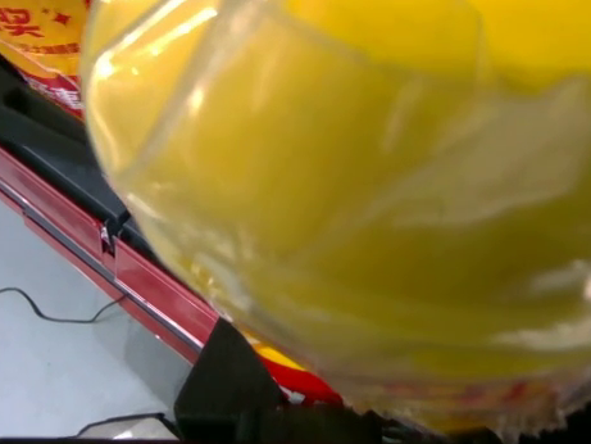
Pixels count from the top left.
### How far does the camera sit from the spot at pixel [50, 415]?
approximately 1.136 m

### I want to know how far the spot at pixel [59, 426] is from the spot at pixel [50, 415].
approximately 0.039 m

### How far is the spot at pixel [157, 365] from the spot at pixel [26, 368]?
approximately 0.349 m

### camera-to-spot at pixel [59, 426] minus camera-to-spot at pixel [113, 247]?
approximately 0.816 m

### Report the depth value at the spot at pixel [157, 365].
approximately 1.158 m

### How far away from the viewer does the spot at pixel [26, 368] sit?
approximately 1.188 m

